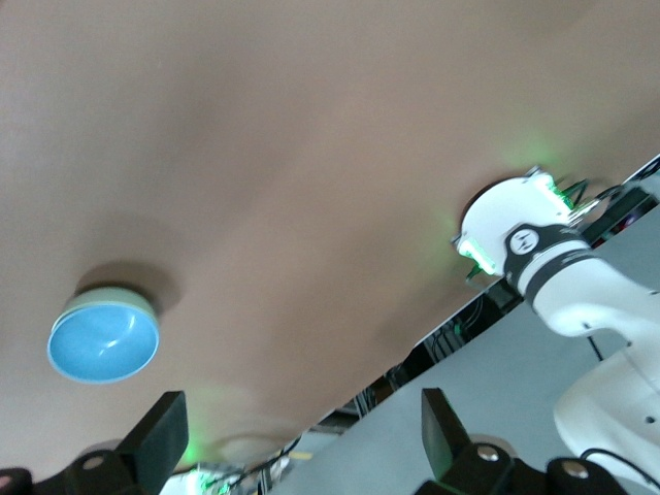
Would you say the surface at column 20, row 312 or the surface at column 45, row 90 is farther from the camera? The surface at column 20, row 312
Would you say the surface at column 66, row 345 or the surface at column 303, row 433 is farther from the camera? The surface at column 303, row 433
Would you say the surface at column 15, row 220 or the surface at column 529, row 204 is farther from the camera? The surface at column 529, row 204
